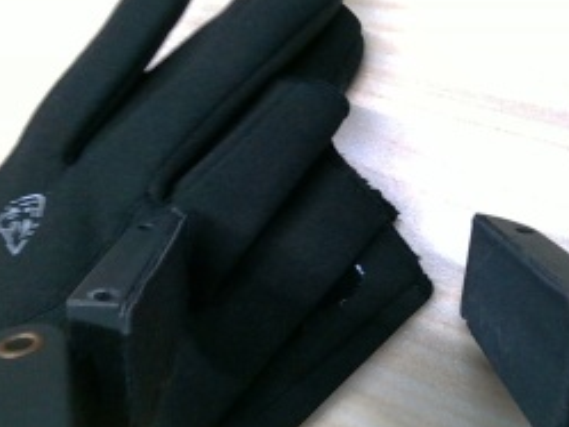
estimated depth of the point at <156, 250> = 80 millimetres.
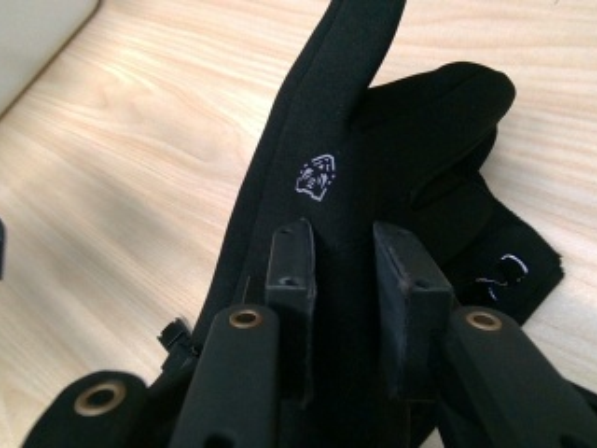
estimated depth of the point at <140, 338> = 200 millimetres.
